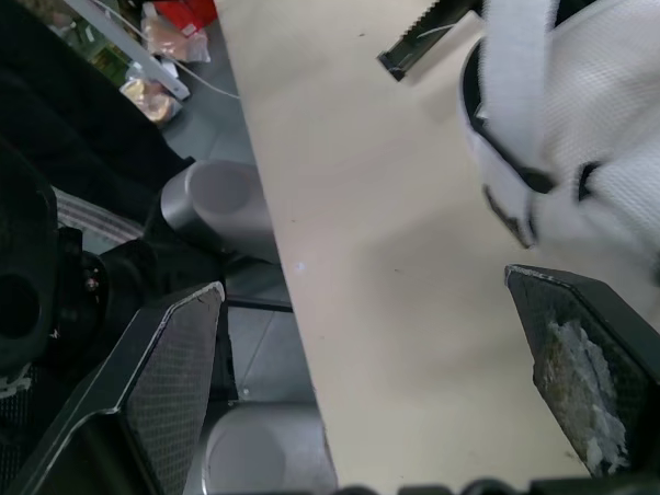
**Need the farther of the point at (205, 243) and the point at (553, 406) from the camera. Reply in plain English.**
Between the point at (553, 406) and the point at (205, 243), the one that lies farther from the camera is the point at (205, 243).

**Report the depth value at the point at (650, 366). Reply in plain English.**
The picture puts the point at (650, 366) at a depth of 0.059 metres.

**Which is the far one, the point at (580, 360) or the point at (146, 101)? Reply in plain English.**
Given the point at (580, 360) and the point at (146, 101), the farther one from the lens is the point at (146, 101).

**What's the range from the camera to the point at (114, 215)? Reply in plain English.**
The depth of the point at (114, 215) is 0.789 metres.

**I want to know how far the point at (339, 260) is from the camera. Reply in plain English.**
From the viewpoint of this photo, the point at (339, 260) is 0.204 metres away.

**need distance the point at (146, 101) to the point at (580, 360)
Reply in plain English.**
The distance from the point at (146, 101) to the point at (580, 360) is 1.259 metres.

